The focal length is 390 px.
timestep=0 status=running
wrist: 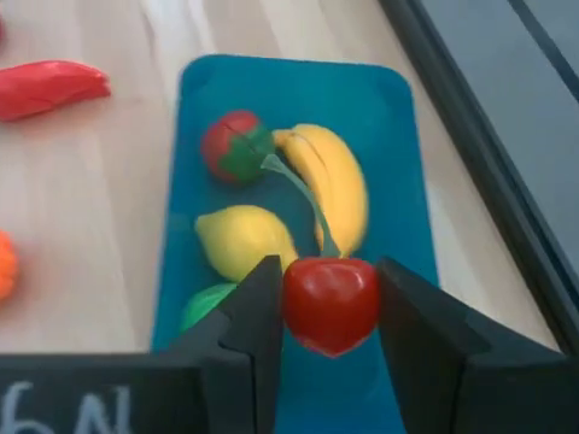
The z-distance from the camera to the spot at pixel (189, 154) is 21.8 cm.
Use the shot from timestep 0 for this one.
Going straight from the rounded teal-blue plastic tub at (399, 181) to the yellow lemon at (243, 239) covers 9.4 cm.
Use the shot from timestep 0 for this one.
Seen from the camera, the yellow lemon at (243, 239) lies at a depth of 20.4 cm.
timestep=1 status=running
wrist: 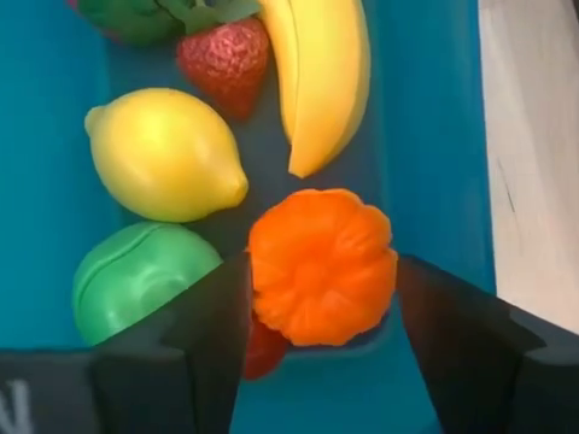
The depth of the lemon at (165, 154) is 11.7 cm.
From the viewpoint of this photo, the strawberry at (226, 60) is 12.8 cm away.
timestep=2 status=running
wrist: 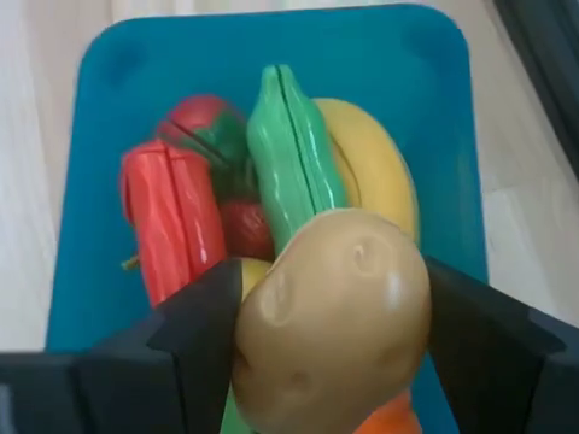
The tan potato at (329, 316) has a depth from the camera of 8.0 cm.
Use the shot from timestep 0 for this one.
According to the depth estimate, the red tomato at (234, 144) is 22.0 cm from the camera.
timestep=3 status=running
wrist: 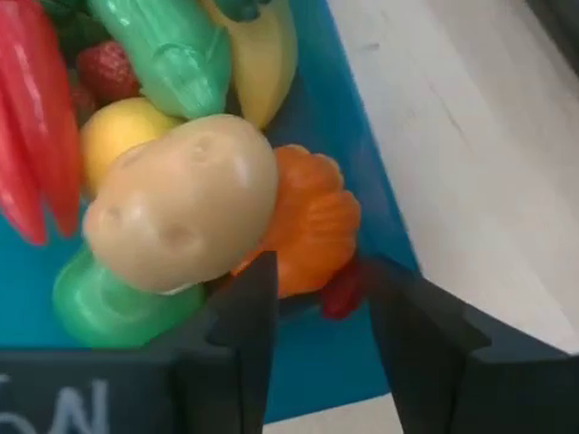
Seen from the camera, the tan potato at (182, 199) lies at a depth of 9.5 cm.
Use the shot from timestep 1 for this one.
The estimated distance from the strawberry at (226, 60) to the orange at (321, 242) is 6.8 cm.
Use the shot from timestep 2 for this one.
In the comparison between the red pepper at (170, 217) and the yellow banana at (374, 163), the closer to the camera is the red pepper.
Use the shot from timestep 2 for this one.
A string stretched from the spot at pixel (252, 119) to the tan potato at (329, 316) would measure 8.3 cm.
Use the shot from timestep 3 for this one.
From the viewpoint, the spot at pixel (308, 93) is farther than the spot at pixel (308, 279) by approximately 3.0 cm.
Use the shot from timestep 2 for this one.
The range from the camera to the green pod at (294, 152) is 13.2 cm.
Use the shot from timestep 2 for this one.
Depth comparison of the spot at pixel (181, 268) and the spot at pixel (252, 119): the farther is the spot at pixel (252, 119).
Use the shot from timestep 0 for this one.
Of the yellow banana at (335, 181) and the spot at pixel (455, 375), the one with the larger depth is the yellow banana at (335, 181).
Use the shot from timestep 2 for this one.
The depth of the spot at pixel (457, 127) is 12.2 cm.
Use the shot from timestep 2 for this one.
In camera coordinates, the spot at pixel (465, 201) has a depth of 11.7 cm.
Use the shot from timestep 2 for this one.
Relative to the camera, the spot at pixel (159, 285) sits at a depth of 11.4 cm.
